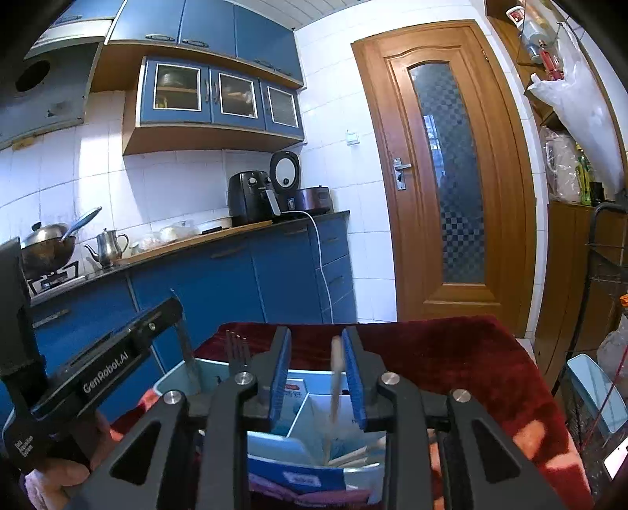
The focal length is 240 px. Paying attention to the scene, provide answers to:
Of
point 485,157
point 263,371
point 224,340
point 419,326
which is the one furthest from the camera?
point 485,157

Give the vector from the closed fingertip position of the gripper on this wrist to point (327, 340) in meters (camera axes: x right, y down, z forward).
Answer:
(0.020, 0.081, 0.277)

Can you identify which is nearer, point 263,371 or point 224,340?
point 263,371

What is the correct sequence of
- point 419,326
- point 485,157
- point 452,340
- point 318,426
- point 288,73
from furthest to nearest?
point 288,73, point 485,157, point 419,326, point 452,340, point 318,426

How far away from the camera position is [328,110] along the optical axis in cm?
129.9

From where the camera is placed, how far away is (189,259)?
0.683 m

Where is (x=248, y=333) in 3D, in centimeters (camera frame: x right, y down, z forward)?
(-13.7, 12.7, 47.4)

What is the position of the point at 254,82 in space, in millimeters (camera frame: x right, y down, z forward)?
(-354, -1107, 1047)

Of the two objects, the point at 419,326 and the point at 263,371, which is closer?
the point at 263,371

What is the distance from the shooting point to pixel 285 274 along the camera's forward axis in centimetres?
105.7

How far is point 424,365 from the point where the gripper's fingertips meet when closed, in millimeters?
243

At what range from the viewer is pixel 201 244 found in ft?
2.358

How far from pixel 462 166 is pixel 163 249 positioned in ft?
4.450

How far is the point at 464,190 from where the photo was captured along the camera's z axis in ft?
3.365

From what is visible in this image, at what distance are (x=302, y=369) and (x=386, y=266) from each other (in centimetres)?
120.1

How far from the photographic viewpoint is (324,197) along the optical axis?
4.524ft

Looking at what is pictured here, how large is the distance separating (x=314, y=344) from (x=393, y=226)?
1078mm

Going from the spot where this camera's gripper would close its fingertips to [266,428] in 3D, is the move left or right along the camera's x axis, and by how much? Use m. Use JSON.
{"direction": "left", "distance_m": 0.017}

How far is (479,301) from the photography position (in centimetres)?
112.4

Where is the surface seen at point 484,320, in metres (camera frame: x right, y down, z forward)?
(0.305, 0.086, 0.347)

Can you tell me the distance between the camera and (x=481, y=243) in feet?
3.460

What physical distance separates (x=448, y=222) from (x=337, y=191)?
0.705 metres

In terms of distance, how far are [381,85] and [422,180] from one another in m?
0.625

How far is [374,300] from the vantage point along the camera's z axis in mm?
1547

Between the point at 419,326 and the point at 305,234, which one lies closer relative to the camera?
the point at 419,326

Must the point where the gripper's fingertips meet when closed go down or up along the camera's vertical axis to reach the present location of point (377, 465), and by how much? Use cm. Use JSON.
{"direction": "down", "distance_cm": 8.4}

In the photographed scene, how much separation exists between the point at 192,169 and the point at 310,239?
0.777 metres
